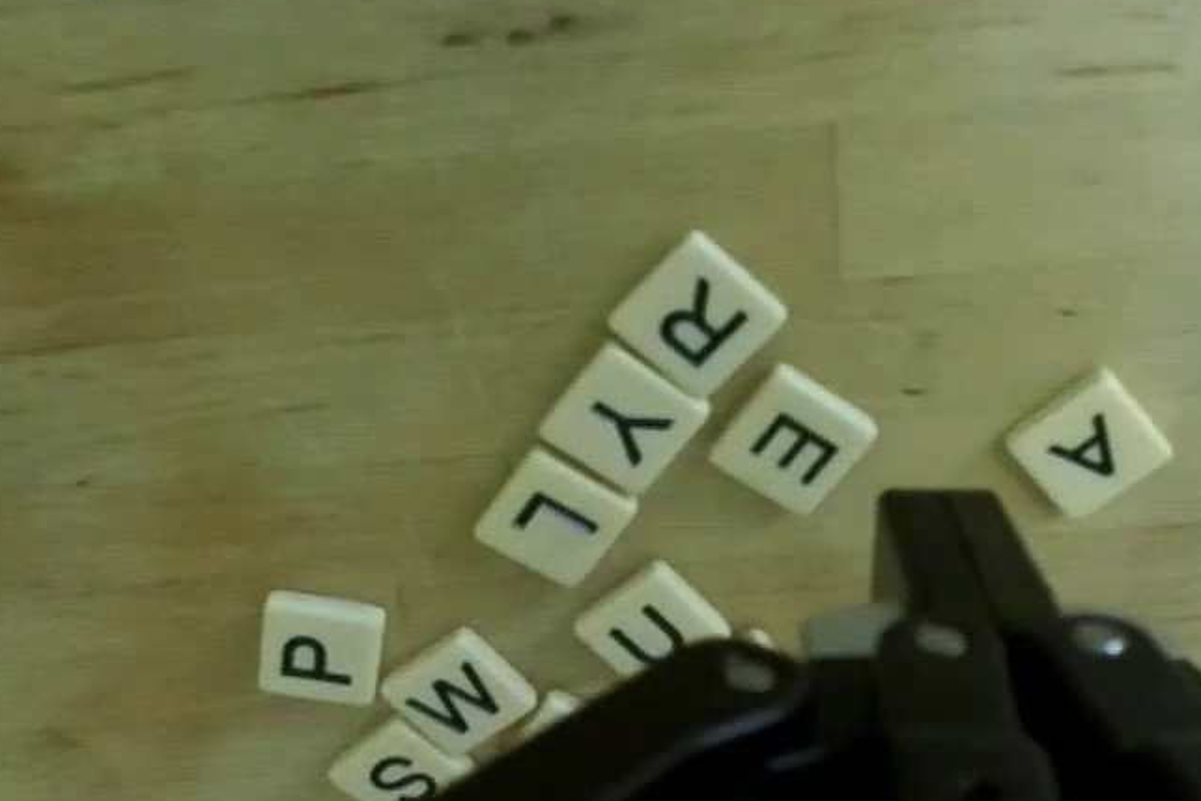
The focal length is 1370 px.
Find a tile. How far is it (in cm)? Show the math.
Pixel: (1091, 443)
Edge pixels: (1034, 486), (1140, 406)
Size in the image = sqrt((1140 - 1034)^2 + (486 - 406)^2) = 133 px
Physical size: about 2.0 cm
Depth = focal length * physical size / size in the image = 1370 * 2.0 / 133 = 20.6 cm
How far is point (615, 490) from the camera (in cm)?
20.9
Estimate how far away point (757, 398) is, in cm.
20.5
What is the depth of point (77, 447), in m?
0.206
